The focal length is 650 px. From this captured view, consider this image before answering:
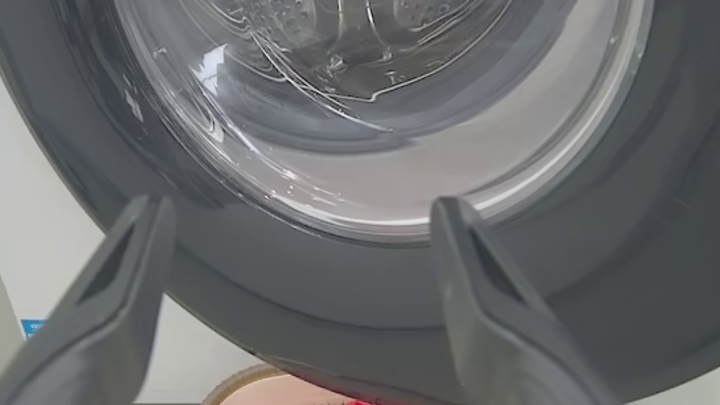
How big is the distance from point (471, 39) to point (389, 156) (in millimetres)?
98

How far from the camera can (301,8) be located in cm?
42.8

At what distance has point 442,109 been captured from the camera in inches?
17.57

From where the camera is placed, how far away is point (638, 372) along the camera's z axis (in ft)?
0.981

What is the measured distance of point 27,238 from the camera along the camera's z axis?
493 millimetres

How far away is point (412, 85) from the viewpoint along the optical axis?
1.476 feet

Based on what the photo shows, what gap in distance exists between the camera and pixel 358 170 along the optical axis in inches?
18.28

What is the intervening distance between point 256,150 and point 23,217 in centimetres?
19.1

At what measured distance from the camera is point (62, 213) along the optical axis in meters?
0.476

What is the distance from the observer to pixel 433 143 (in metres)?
0.466

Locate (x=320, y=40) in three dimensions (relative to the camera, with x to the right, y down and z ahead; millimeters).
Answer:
(-27, -110, 440)

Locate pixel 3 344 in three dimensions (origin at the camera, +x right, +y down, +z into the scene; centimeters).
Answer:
(-36.4, 14.7, 66.2)

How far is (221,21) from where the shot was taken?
42.5 centimetres

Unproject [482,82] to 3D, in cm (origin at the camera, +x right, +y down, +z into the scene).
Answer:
(8.2, -7.9, 43.8)
